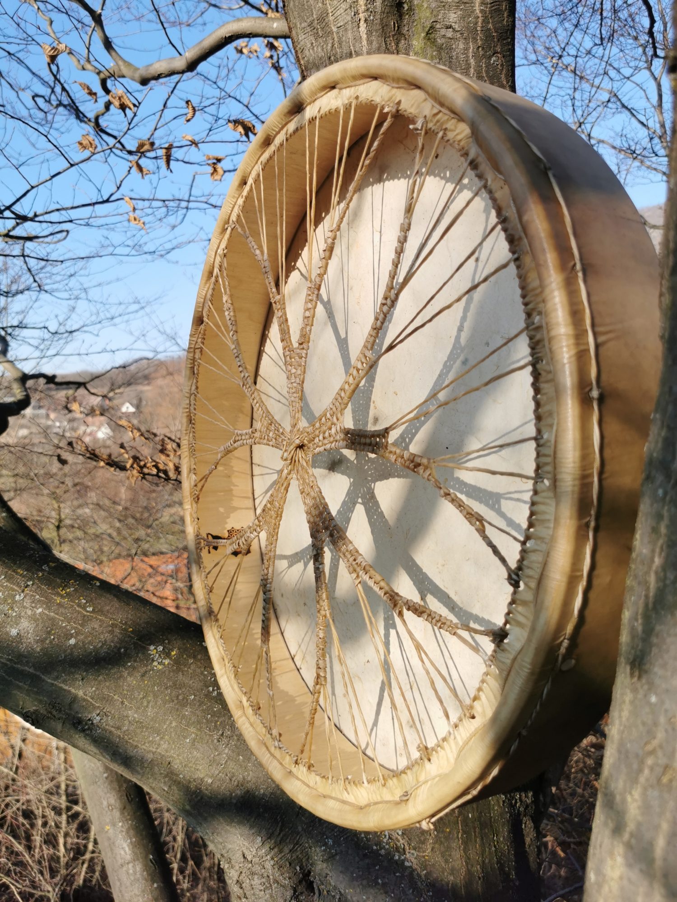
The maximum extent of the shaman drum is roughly 490 mm.
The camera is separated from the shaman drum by 648 mm.
